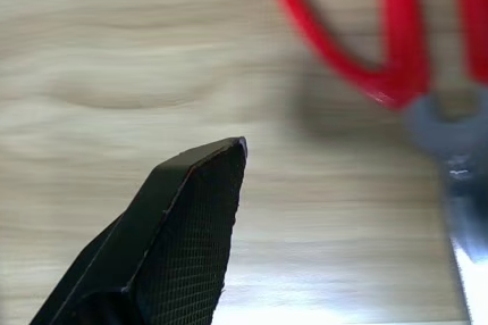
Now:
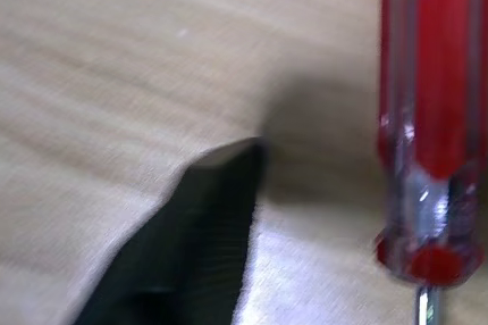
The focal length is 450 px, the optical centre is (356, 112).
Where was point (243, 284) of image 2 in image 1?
on the gripper
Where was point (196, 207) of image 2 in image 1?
on the gripper
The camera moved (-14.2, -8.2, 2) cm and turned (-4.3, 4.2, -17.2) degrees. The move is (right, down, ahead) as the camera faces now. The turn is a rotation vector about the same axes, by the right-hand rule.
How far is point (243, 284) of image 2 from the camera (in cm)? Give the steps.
Same point in image 1: it moves with the camera, so can't triangulate
Depth ≈ 8.6 cm
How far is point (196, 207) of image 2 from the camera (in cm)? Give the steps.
Same point in image 1: it moves with the camera, so can't triangulate
Depth ≈ 7.0 cm
